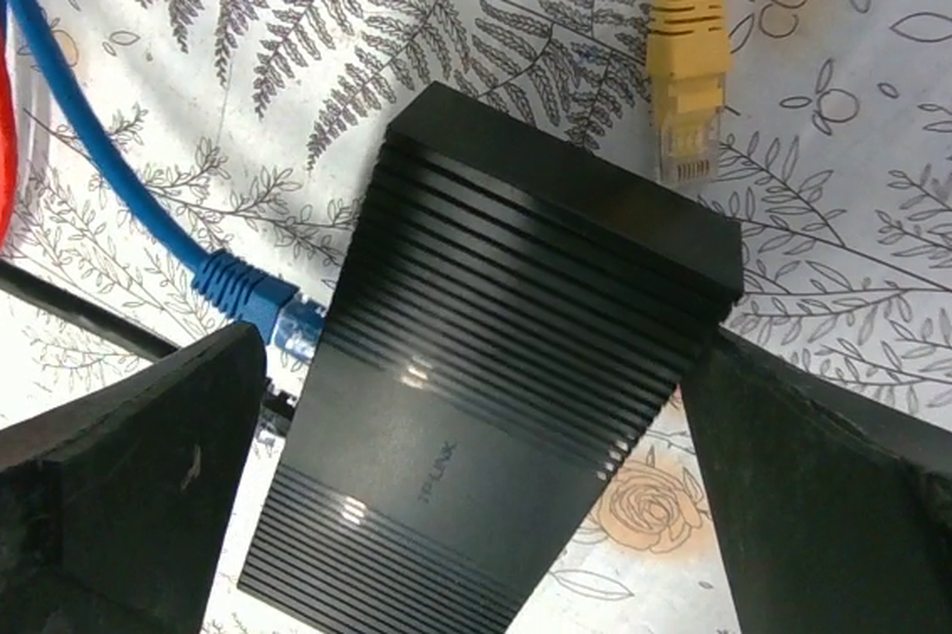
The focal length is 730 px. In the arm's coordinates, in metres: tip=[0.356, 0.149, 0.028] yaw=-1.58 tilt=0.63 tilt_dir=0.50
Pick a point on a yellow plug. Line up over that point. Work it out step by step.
Yellow plug: pixel (687, 44)
Going straight down, the gripper lands at: (469, 335)
Gap right in the image ≈ 0.037 m
Gap up in the image ≈ 0.057 m
Image right, in the arm's axes = (cos(yaw), sin(yaw)) = (cos(-1.58), sin(-1.58)) = (-0.009, -1.000)
Image up, in the arm's axes = (-sin(yaw), cos(yaw)) = (1.000, -0.009)
Move = gap right × image right + gap up × image up = 0.037 × (-0.009, -1.000) + 0.057 × (1.000, -0.009) = (0.057, -0.038) m
Goal = tip + move = (0.356, 0.149) + (0.057, -0.038) = (0.413, 0.111) m
Distance to move = √(0.057² + (-0.038)²) = 0.069 m
Lined up already (within 0.02 m)? 0.069 ≥ 0.02, so no
